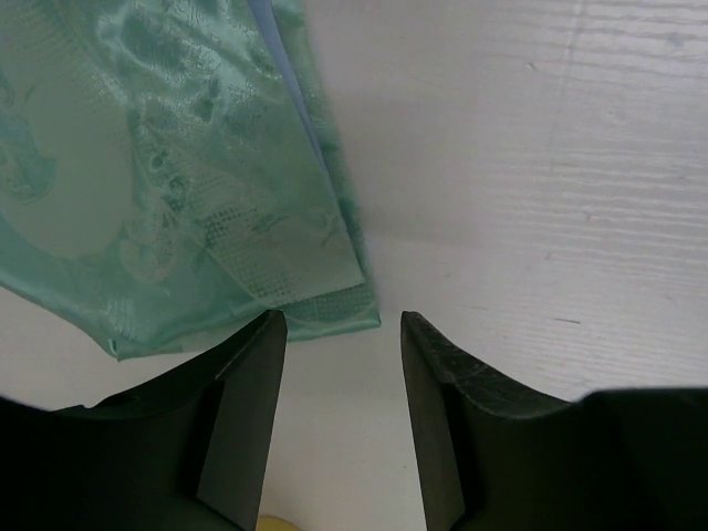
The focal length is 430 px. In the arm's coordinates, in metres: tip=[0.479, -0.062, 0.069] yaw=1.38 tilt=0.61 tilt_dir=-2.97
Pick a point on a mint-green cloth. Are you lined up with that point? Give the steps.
Mint-green cloth: pixel (167, 166)
Where the gripper would land if lowered vertically: (366, 280)
Offset right in the image ≈ -0.076 m
Offset up in the image ≈ 0.049 m
Image right, in the arm's axes = (cos(yaw), sin(yaw)) = (cos(1.38), sin(1.38)) = (0.190, 0.982)
Image up, in the arm's axes = (-sin(yaw), cos(yaw)) = (-0.982, 0.190)
Move = offset right × image right + offset up × image up = -0.076 × (0.190, 0.982) + 0.049 × (-0.982, 0.190) = (-0.063, -0.065) m
Goal = tip + move = (0.479, -0.062) + (-0.063, -0.065) = (0.416, -0.127) m
Distance to move = √((-0.063)² + (-0.065)²) = 0.091 m
Lined up (within 0.02 m)? 0.091 ≥ 0.02, so no
